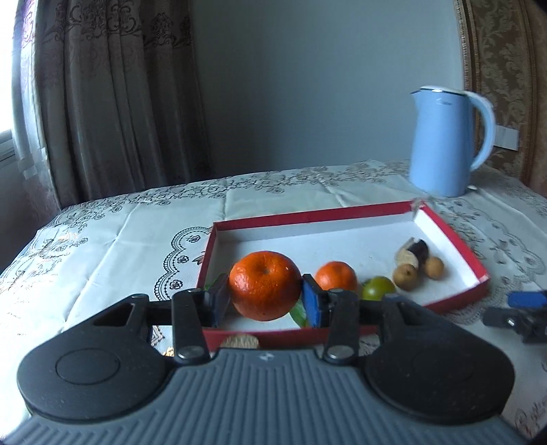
Along the viewing direction, how far away is the point at (401, 335)?
A: 30 millimeters
B: 15 millimeters
C: 62 millimeters
D: 7 millimeters
C
At what distance from the camera does the point at (119, 205) appear?
A: 305 millimeters
B: 509 millimeters
B
how much farther is the point at (439, 254) compared to the point at (325, 286)
A: 96 millimeters
B: 53 millimeters
B
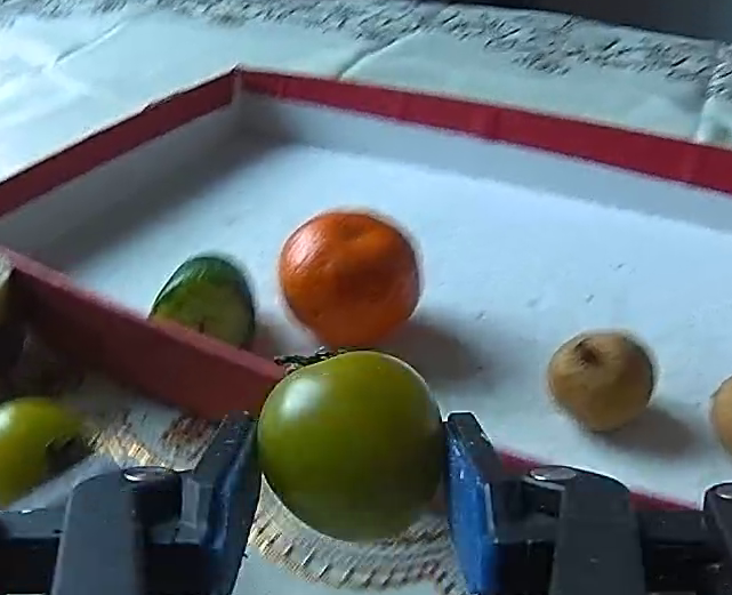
Along the viewing direction, how far away is the point at (135, 392)?
A: 251 millimeters
B: 120 millimeters
A
At what distance from the camera does the point at (25, 203) appear?
A: 200 millimeters
B: 129 millimeters
C: 309 millimeters
D: 477 millimeters
C
how much farther is the point at (355, 54) compared to the point at (547, 215)
A: 179 millimeters
B: 82 millimeters
A
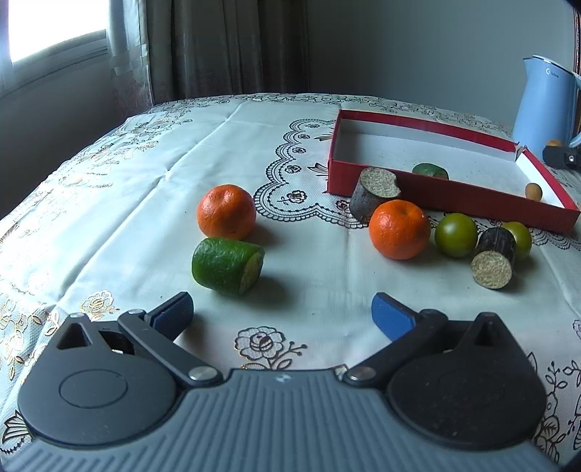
Along the viewing direction, how far away is the point at (146, 108)?
A: 325 millimeters
B: 163 millimeters
C: 1285 millimeters
D: 646 millimeters
D
At what distance from the camera does the point at (420, 360) appear?
A: 60 millimeters
B: 207 millimeters
C: 385 millimeters
D: 112 millimeters
A
how much farther is the point at (299, 162) compared to the point at (358, 209)
A: 89 millimeters
B: 42 millimeters
C: 62 millimeters
D: 130 millimeters
A
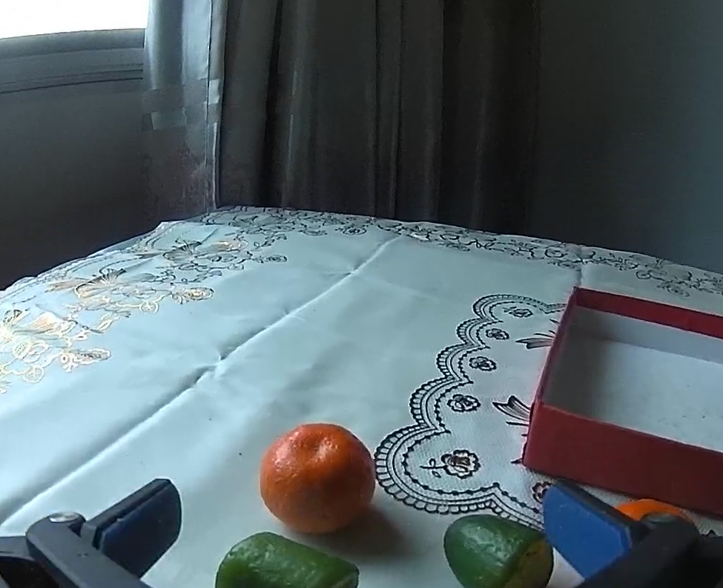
Along the viewing direction, how far away is the point at (377, 147)?
A: 348 millimeters
B: 961 millimeters
C: 209 millimeters
D: 578 millimeters
B
At what distance from the camera does the point at (447, 399) appear?
A: 296 millimeters
B: 562 millimeters
A
how much farther is the point at (409, 6) compared to the point at (27, 404)
A: 349 millimeters
B: 2203 millimeters
C: 645 millimeters
D: 1192 millimeters
C
